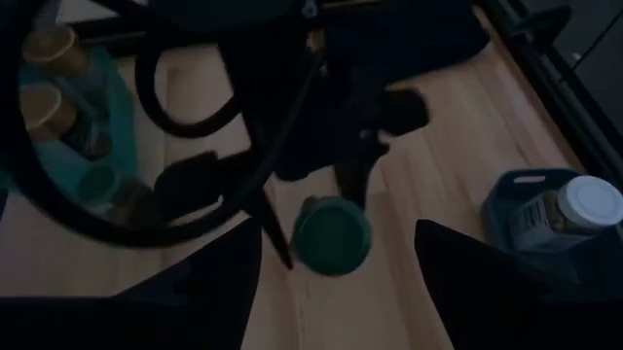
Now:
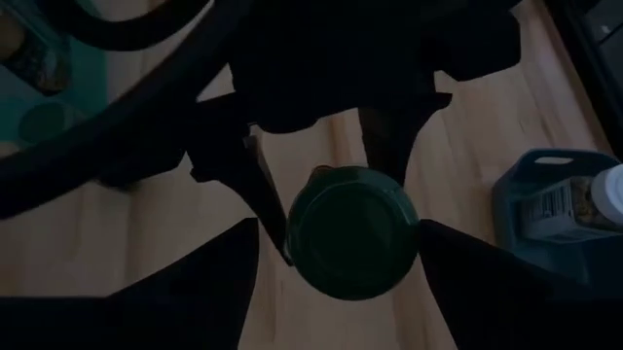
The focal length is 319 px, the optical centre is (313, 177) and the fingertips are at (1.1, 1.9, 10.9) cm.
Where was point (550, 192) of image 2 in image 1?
[528, 207]
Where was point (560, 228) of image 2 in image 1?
[542, 238]
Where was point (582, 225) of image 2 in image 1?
[558, 232]
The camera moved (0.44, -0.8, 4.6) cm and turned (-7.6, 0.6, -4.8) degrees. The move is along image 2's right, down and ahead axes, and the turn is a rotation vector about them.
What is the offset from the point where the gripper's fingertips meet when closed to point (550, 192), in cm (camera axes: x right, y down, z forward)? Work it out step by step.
In image 1: (528, 207)
Lens distortion: small
Corrected for the turn = (528, 207) rotated by (7.6, -0.6, 4.8) degrees = (520, 182)
Parallax in x = 520 - 550 = -30 px
Pixels from centre = 520 - 313 = 207 px
Depth = (focal length × move right - pixels from centre × move ahead) / parallax = (319 × 0.44 - 207 × 4.6) / (-30) = (140.36 - 952.2) / (-30) = -811.84 / (-30) = 27.1 cm
Right of the camera ≈ 20.4 cm
Down from the camera ≈ 1.3 cm
Offset = (right, down, depth) - fingertips = (20.4, 1.3, 27.1) - (1.1, 1.9, 10.9) = (19.3, -0.6, 16.2) cm
Would closing now pinch that exact spot? no
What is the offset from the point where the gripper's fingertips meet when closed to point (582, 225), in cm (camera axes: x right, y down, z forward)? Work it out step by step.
In image 1: (558, 232)
Lens distortion: small
Corrected for the turn = (558, 232) rotated by (7.6, -0.6, 4.8) degrees = (545, 208)
Parallax in x = 545 - 582 = -37 px
Pixels from centre = 545 - 313 = 232 px
Depth = (focal length × move right - pixels from centre × move ahead) / parallax = (319 × 0.44 - 232 × 4.6) / (-37) = (140.36 - 1067.2) / (-37) = -926.84 / (-37) = 25.0 cm
Right of the camera ≈ 21.4 cm
Down from the camera ≈ 3.8 cm
Offset = (right, down, depth) - fingertips = (21.4, 3.8, 25.0) - (1.1, 1.9, 10.9) = (20.3, 1.9, 14.1) cm
Would closing now pinch that exact spot? no
